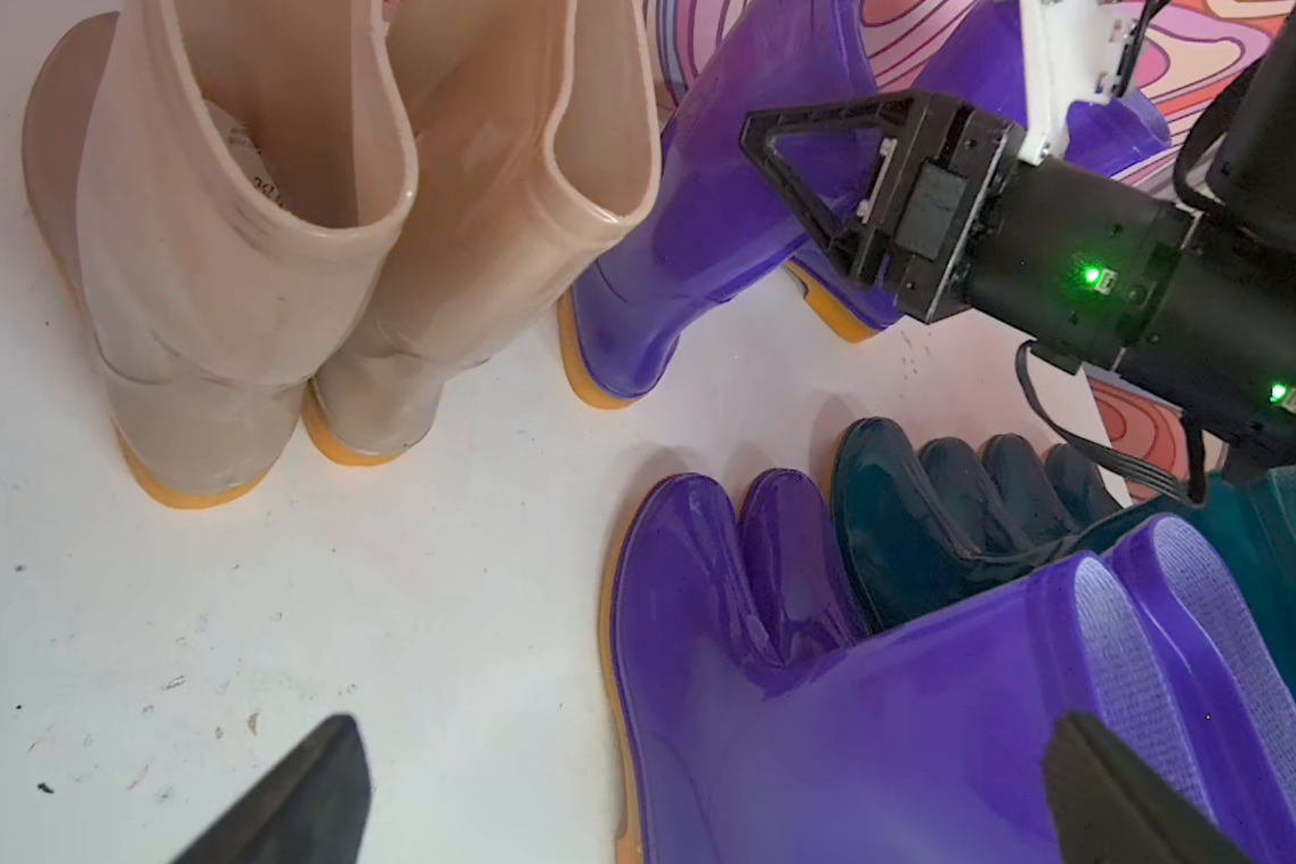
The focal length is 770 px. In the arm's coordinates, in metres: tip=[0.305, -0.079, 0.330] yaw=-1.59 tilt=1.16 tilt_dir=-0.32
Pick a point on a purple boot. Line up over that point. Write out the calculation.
Purple boot: at (720, 231)
Spot straight below the gripper: (266, 848)
Error right in the picture ~ 0.101 m
Error up in the picture ~ 0.225 m
Picture right, in the arm's axes = (cos(yaw), sin(yaw)) = (cos(-1.59), sin(-1.59)) = (-0.019, -1.000)
Picture up, in the arm's axes = (-sin(yaw), cos(yaw)) = (1.000, -0.019)
Move = error right * picture right + error up * picture up = 0.101 * (-0.019, -1.000) + 0.225 * (1.000, -0.019) = (0.223, -0.105) m
New position = tip + move = (0.305, -0.079) + (0.223, -0.105) = (0.528, -0.184) m
Distance to move = sqrt(0.223**2 + (-0.105)**2) = 0.246 m
Lined up to begin with (within 0.02 m)? 0.246 >= 0.02, so no
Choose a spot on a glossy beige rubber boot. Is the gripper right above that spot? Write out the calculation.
Glossy beige rubber boot: at (249, 268)
Spot straight below the gripper: (266, 848)
Error right in the picture ~ -0.068 m
Error up in the picture ~ 0.092 m
Picture right, in the arm's axes = (cos(yaw), sin(yaw)) = (cos(-1.59), sin(-1.59)) = (-0.019, -1.000)
Picture up, in the arm's axes = (-sin(yaw), cos(yaw)) = (1.000, -0.019)
Move = error right * picture right + error up * picture up = -0.068 * (-0.019, -1.000) + 0.092 * (1.000, -0.019) = (0.093, 0.066) m
New position = tip + move = (0.305, -0.079) + (0.093, 0.066) = (0.398, -0.013) m
Distance to move = sqrt(0.093**2 + 0.066**2) = 0.114 m
Lined up (within 0.02 m)? 0.114 >= 0.02, so no
